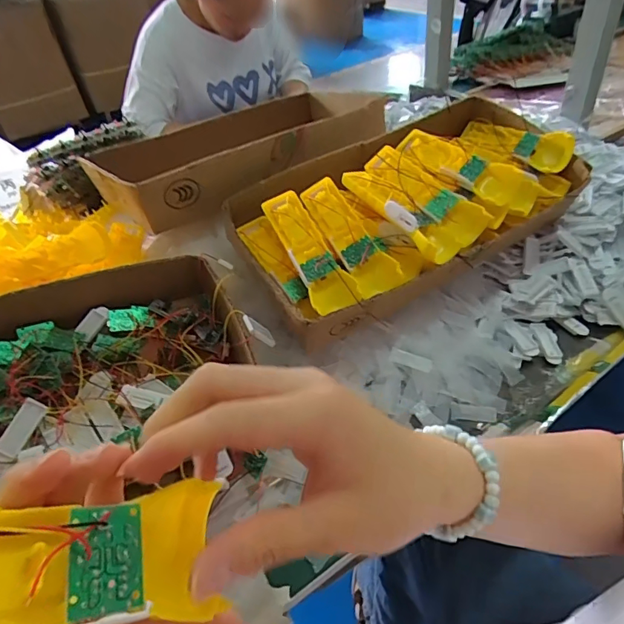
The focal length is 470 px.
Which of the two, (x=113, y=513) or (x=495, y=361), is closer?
(x=113, y=513)

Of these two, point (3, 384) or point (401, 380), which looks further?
point (401, 380)

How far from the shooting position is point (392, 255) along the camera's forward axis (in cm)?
53.4

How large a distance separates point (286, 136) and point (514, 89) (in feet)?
3.37

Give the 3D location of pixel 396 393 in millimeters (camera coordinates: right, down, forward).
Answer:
(97, 93, 539)

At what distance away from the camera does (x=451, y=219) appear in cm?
54.8

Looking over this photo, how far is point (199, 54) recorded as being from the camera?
1.12 m

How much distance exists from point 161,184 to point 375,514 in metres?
0.50

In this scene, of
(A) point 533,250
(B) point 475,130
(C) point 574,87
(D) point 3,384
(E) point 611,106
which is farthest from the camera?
(E) point 611,106

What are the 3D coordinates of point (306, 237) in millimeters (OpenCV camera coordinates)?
(-6, -82, 519)

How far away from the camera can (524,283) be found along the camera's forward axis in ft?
2.01

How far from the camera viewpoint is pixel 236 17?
1.03m

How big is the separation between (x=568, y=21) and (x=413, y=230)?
1946mm

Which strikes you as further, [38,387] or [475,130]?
[475,130]

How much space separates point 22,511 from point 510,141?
0.71m

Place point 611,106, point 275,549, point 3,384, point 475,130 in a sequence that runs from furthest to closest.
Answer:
point 611,106 → point 475,130 → point 3,384 → point 275,549

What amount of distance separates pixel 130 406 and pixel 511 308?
0.47 metres

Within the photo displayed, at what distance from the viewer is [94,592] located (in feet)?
0.52

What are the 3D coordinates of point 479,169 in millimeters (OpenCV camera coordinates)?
(208, -177, 584)

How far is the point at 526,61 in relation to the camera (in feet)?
4.53

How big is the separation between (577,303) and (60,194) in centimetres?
78.9

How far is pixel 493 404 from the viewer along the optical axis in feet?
1.74

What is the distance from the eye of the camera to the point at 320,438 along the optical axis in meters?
0.18
